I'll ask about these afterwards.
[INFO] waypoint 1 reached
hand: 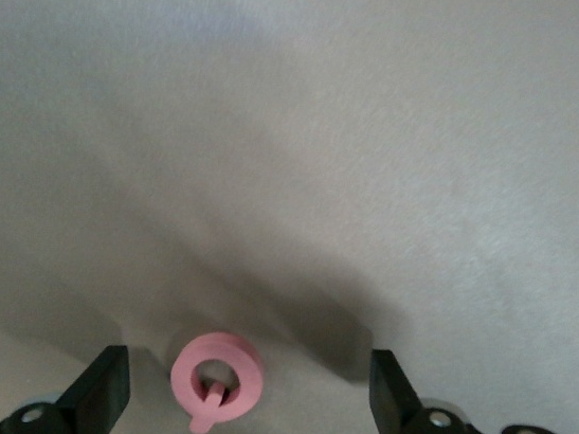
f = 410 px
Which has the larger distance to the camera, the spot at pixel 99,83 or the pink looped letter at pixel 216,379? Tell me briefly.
The pink looped letter at pixel 216,379, I'd say.

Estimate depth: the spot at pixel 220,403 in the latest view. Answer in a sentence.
That's 153 mm.

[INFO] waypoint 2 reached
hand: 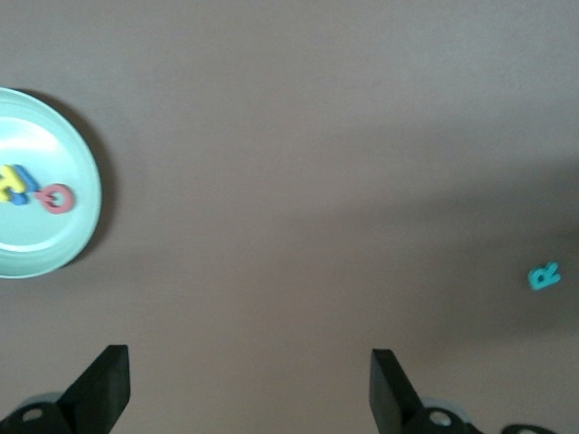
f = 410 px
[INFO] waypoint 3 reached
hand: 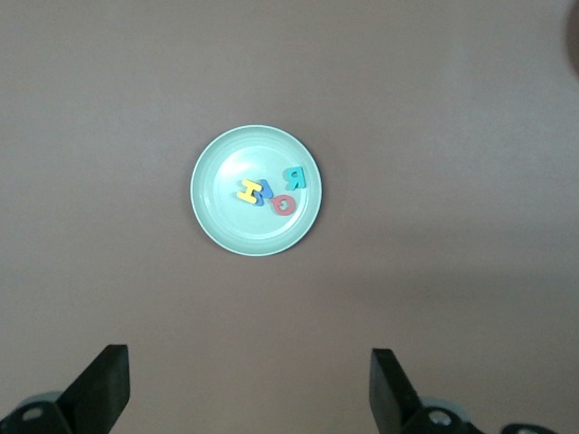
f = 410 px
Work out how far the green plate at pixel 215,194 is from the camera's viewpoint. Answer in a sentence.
It's 639 mm away.

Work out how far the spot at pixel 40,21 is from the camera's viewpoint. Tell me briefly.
Roughly 616 mm.

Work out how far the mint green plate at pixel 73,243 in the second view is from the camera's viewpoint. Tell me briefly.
Looks like 434 mm.

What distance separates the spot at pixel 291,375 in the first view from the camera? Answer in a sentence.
I'd estimate 154 mm.

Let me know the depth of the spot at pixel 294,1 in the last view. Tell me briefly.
Looks like 620 mm.

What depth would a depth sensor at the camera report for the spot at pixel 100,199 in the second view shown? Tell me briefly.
Around 443 mm.

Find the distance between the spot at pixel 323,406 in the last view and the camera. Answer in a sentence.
The depth is 685 mm.

